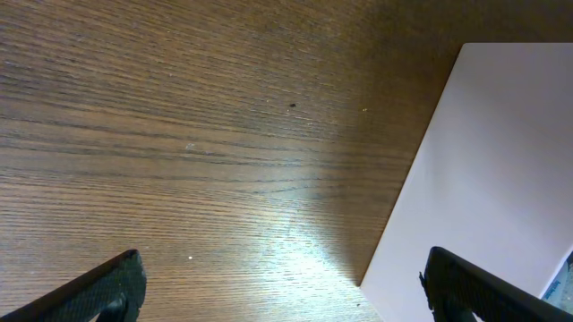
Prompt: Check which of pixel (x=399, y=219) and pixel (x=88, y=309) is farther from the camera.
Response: Pixel (x=399, y=219)

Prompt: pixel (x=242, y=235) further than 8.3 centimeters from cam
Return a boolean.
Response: True

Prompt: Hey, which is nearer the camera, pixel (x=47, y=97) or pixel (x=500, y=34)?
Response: Pixel (x=47, y=97)

